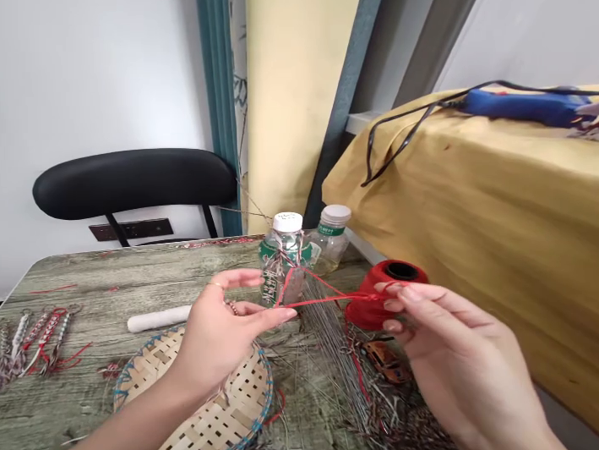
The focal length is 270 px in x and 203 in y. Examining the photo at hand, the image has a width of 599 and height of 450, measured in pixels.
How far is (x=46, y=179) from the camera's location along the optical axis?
48.7 cm

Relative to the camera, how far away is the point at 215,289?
20.9cm

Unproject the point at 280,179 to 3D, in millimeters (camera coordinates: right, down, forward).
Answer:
(-39, -110, 519)

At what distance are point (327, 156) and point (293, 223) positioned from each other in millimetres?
265

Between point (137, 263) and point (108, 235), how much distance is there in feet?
1.422

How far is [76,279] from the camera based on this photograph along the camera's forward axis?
418 mm

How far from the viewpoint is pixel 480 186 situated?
285 millimetres

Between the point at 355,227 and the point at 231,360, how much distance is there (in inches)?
13.16

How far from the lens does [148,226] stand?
813 millimetres

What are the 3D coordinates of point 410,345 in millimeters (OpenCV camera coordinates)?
(87, 130, 235)

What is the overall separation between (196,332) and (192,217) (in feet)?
2.441

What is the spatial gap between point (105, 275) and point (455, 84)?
637 mm

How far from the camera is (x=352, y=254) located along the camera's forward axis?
23.27 inches

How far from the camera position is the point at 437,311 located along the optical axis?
193mm

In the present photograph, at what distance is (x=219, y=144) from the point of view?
2.071 feet

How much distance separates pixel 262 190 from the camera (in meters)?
0.526

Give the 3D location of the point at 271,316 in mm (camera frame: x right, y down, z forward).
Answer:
(-22, 98, 208)

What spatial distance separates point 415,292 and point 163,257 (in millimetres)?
466
